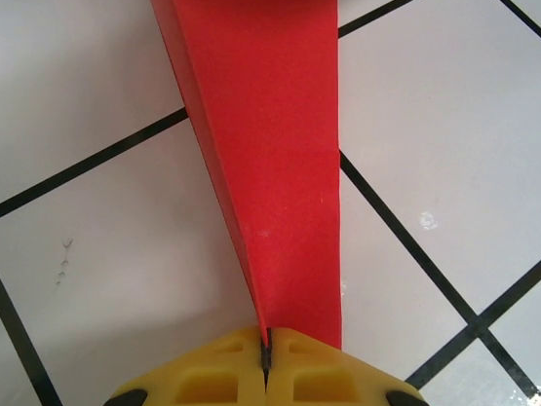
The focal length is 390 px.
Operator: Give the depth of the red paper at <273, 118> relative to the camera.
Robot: Its depth is about 0.114 metres.
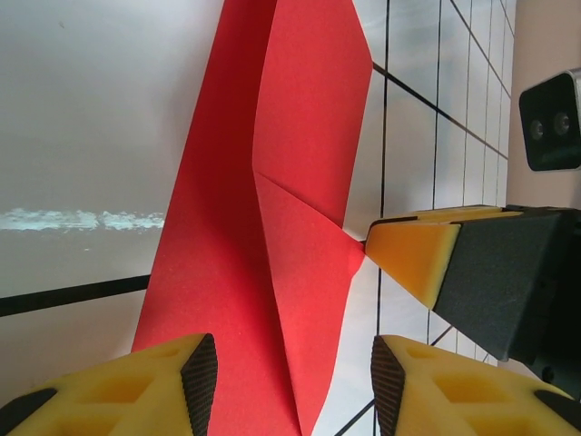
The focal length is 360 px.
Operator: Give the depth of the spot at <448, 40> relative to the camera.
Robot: Its depth is about 0.307 metres.
